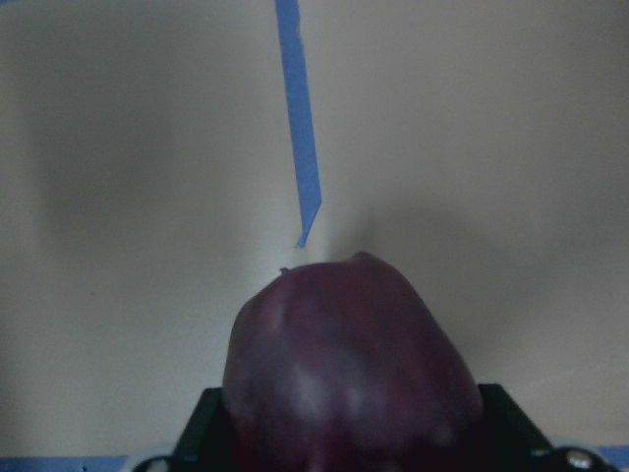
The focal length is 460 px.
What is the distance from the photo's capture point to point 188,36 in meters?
0.202

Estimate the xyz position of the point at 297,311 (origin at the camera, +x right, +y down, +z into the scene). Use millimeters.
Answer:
(-6, 22, 136)

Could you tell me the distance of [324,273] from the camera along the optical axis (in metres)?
0.145

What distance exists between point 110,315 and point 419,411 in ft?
0.538

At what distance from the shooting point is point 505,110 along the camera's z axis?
0.179 m

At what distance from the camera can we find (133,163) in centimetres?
21.4

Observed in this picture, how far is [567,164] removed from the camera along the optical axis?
177 mm

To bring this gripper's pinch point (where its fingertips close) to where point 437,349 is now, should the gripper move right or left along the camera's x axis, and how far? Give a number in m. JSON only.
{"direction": "right", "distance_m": 0.027}

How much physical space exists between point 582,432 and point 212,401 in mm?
151

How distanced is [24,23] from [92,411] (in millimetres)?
194

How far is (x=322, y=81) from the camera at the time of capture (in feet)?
0.630

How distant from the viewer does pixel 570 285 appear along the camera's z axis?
0.181 meters

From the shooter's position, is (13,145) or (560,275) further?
(13,145)

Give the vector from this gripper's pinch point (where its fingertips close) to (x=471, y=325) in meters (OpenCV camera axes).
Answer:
(0.053, -0.020, 0.030)

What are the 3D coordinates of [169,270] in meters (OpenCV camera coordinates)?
(-0.069, 0.016, 0.216)

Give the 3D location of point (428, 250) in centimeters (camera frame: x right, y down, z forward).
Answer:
(4.7, 0.6, 19.1)

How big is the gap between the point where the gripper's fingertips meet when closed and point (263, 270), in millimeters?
72

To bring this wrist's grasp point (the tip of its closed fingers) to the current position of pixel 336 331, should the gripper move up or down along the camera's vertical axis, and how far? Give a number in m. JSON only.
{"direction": "up", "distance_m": 0.030}

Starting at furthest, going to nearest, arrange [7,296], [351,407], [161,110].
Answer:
1. [7,296]
2. [161,110]
3. [351,407]

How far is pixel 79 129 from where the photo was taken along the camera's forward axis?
0.714ft

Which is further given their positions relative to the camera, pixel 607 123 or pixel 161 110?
pixel 161 110

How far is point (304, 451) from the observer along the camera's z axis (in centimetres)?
12.0

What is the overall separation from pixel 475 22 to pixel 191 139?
128 millimetres

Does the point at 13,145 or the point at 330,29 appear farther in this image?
the point at 13,145

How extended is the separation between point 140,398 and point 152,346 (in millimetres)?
29

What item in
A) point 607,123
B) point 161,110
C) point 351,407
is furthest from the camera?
point 161,110

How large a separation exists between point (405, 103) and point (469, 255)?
0.221 ft
